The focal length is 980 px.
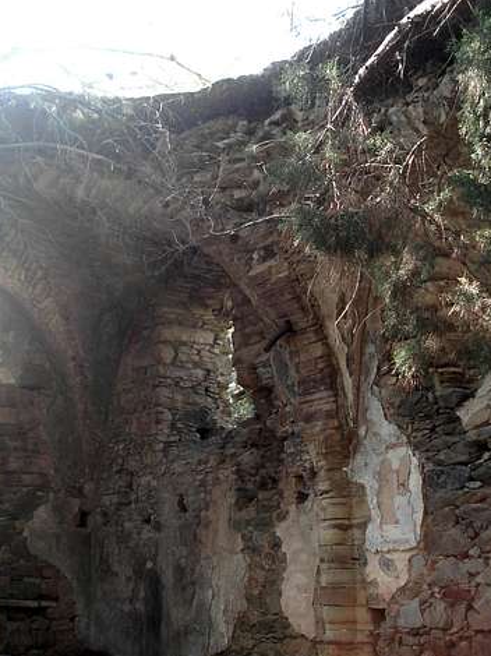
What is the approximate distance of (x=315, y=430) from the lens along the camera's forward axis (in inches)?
254

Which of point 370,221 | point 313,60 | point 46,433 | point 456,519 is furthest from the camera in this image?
point 46,433

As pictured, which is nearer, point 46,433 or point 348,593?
point 348,593

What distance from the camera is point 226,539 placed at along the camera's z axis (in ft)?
25.4

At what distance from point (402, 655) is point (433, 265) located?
2573mm

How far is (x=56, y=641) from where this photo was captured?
886cm

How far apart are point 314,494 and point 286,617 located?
3.13ft

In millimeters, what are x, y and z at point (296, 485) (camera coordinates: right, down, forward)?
(373, 1150, 7169)

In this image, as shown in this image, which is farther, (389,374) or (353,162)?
(389,374)

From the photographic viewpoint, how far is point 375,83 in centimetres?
576

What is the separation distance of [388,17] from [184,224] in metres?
2.02

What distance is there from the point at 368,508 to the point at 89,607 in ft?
13.1

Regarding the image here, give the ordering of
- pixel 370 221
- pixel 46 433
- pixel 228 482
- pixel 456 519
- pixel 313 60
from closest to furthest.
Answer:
pixel 370 221
pixel 456 519
pixel 313 60
pixel 228 482
pixel 46 433

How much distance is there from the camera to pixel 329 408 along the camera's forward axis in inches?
252

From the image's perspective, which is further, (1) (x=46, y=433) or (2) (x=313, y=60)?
(1) (x=46, y=433)

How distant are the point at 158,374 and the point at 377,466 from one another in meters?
3.44

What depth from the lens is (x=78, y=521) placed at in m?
9.35

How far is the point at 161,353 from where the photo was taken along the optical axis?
9.14 meters

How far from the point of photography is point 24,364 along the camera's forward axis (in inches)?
370

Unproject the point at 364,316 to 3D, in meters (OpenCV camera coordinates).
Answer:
(0.75, -0.07, 6.18)

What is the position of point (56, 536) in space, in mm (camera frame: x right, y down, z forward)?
(-1781, 1966, 9167)

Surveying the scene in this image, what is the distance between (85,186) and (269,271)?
188 cm

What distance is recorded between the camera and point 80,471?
9.46 meters
